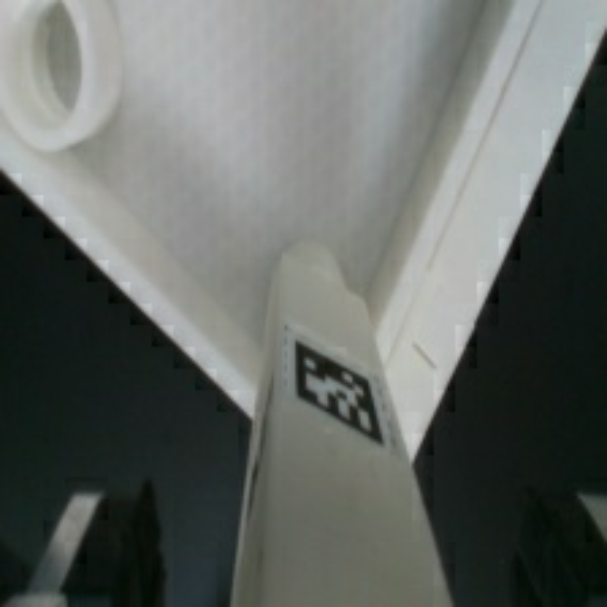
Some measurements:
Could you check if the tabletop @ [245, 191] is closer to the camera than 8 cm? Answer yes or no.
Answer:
no
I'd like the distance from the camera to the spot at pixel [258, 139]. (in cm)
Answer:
It's roughly 16.6 cm from the lens.
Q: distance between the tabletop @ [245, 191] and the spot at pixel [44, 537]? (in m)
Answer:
I'd say 0.129 m.
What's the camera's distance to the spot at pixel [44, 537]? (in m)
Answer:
That's 0.194 m.
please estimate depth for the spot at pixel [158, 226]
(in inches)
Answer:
Close to 6.7 in.
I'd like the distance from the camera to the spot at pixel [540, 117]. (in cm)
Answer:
About 14.2 cm from the camera.
